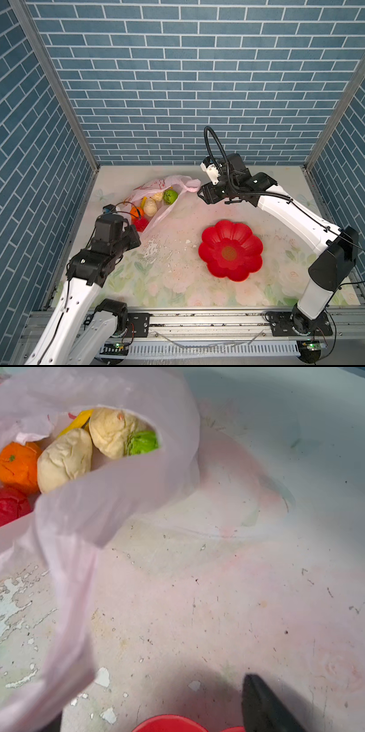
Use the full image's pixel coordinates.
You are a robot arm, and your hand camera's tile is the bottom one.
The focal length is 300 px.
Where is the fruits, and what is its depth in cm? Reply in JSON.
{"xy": [64, 459], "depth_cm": 32.8}
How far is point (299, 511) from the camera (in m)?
0.345
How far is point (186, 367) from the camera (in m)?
0.438
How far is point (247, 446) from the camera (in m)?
0.381
